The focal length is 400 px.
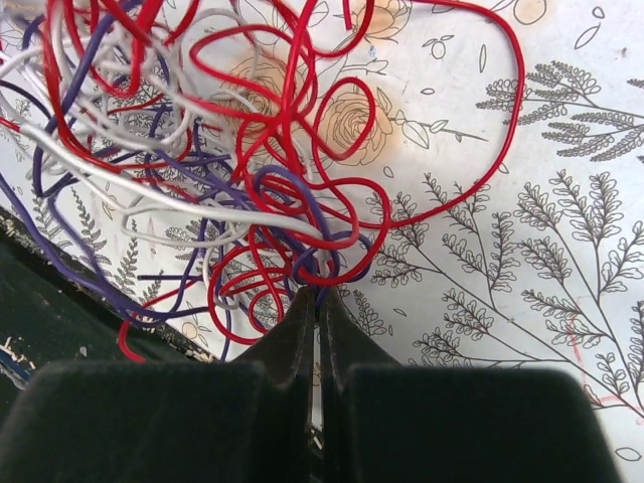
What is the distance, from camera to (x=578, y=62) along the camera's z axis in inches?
4.62

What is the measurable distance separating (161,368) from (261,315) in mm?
134

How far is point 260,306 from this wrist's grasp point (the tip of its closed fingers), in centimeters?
3.1

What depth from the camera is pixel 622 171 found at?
116 millimetres

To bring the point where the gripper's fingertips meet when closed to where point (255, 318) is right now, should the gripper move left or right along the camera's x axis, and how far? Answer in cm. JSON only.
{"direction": "left", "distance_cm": 2.7}

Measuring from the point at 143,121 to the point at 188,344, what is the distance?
0.110 m

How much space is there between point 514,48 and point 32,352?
28.5 centimetres

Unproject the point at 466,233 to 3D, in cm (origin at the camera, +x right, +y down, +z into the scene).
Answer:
(4.9, -0.4, 13.4)

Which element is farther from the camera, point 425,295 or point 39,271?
point 39,271

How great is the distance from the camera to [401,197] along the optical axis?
14.0 centimetres

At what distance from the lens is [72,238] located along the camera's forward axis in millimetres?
201

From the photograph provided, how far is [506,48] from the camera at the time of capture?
0.405 feet

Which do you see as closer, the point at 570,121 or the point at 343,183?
the point at 570,121

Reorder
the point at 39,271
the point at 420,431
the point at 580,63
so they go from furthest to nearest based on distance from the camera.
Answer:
the point at 39,271
the point at 580,63
the point at 420,431

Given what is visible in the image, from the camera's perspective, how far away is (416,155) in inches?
5.40

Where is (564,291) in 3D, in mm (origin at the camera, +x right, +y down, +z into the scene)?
(77, 14, 125)

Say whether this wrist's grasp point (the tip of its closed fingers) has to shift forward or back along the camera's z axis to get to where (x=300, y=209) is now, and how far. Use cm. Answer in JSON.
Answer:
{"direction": "back", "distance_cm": 2.0}

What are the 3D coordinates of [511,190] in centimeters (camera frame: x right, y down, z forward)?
(6.1, -1.8, 12.7)

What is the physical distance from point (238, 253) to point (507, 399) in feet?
0.448

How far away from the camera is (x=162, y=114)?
0.173m

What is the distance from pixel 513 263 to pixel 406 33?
0.085 m

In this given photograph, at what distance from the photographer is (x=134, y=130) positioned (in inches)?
7.06

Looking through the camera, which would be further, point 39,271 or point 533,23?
point 39,271

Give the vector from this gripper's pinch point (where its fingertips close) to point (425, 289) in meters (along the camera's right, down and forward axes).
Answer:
(0.038, -0.004, -0.009)

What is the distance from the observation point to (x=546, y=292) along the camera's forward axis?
127mm

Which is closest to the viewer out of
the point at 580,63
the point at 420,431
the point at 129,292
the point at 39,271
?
the point at 420,431
